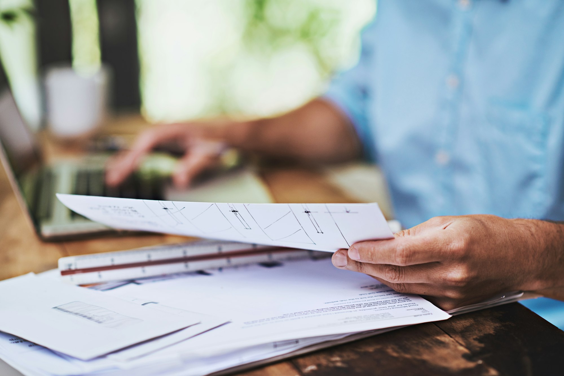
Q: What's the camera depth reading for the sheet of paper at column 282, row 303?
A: 41.4 centimetres
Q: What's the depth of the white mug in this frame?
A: 92.1 centimetres
